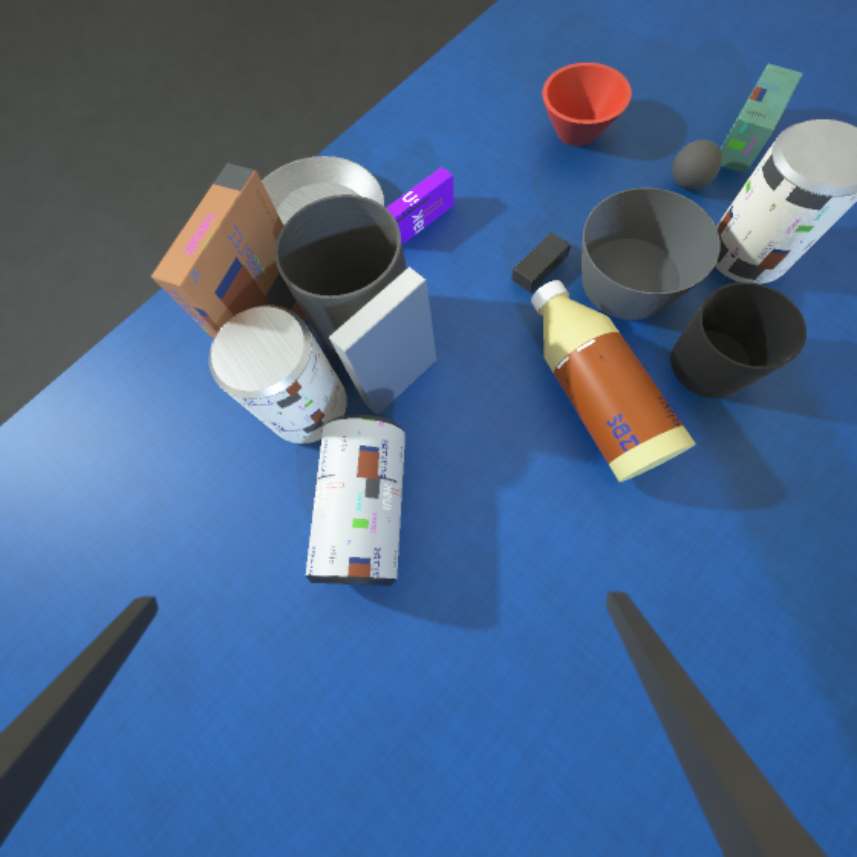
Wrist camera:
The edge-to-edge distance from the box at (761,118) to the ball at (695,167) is 17mm.
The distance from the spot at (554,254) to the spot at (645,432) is 201mm.
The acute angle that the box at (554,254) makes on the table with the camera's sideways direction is 46°.
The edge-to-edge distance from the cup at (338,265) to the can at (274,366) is 12mm.
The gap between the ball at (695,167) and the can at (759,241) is 41mm.
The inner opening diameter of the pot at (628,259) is 108mm.
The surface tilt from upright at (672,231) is 13°.
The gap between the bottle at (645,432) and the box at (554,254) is 23mm.
